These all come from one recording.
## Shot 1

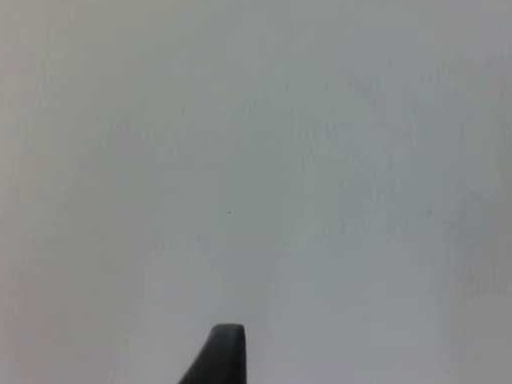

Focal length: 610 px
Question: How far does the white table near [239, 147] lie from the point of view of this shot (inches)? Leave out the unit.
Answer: 17.4

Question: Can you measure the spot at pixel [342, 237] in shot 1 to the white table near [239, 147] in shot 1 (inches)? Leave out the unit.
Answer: 3.9

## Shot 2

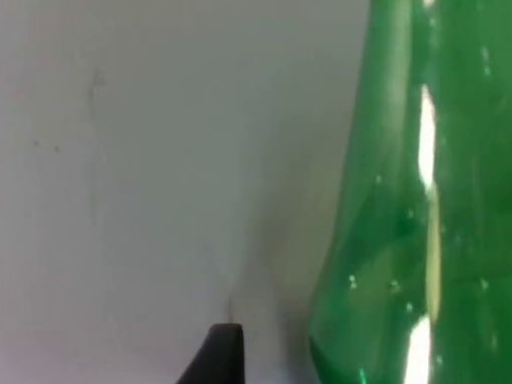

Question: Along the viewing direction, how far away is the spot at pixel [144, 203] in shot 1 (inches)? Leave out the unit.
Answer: 16.8

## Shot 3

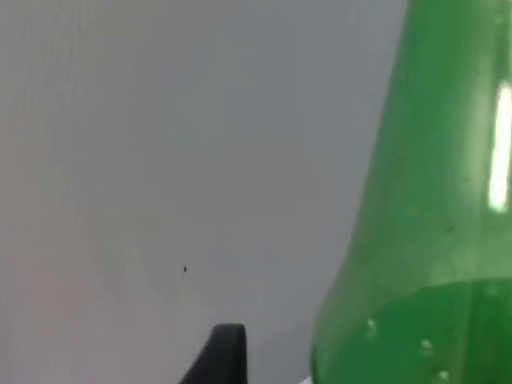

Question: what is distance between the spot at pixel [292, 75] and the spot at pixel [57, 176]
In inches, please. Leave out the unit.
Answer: 5.1

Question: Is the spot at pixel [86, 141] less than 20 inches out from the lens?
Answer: Yes

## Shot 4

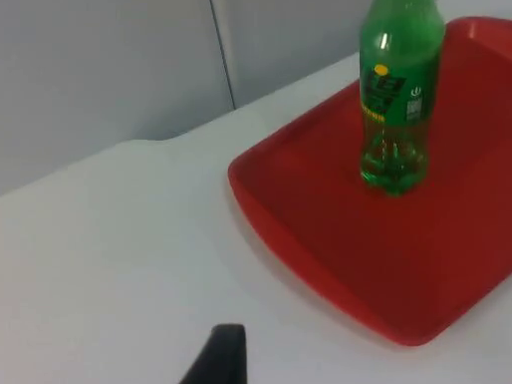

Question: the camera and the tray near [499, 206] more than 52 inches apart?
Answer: No

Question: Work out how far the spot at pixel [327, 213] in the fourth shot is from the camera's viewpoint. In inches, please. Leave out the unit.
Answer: 22.1

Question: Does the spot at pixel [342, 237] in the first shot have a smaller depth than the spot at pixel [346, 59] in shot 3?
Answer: No

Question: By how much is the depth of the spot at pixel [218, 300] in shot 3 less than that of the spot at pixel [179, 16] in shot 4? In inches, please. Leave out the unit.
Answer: 11.0

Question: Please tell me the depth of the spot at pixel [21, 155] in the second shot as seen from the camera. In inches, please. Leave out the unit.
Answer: 4.4

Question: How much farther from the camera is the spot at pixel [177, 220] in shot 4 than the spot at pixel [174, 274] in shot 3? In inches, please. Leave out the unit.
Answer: 11.3

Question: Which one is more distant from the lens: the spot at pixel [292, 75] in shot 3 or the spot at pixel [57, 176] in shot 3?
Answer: spot at pixel [292, 75] in shot 3

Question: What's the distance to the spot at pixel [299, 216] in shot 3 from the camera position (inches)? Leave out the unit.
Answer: 13.5

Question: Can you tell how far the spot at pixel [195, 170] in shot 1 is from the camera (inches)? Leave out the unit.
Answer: 17.2

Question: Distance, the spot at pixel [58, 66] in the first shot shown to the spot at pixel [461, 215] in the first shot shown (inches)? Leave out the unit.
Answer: 12.4

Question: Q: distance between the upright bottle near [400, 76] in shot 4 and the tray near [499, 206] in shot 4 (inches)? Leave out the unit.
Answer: 6.8

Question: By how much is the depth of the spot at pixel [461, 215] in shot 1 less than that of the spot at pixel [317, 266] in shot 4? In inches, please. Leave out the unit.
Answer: 3.0

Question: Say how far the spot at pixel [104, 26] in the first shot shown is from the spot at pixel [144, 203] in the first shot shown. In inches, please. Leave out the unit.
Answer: 6.0

